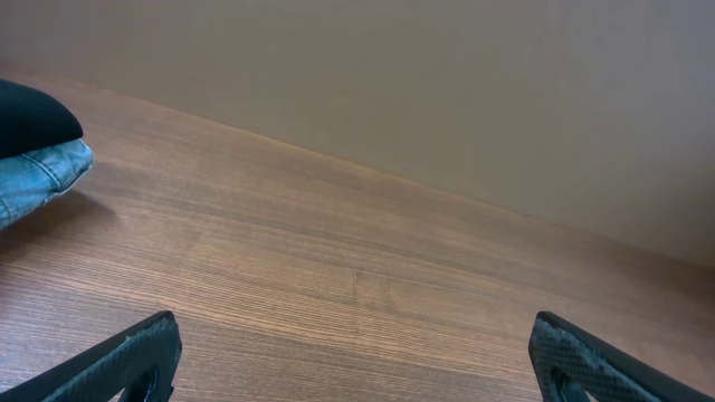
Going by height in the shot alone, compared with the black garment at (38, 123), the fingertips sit lower.
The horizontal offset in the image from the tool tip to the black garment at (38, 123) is 23.9 cm to the left.
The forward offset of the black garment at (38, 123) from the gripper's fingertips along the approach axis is 19.6 cm.
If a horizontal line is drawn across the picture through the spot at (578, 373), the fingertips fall above it.
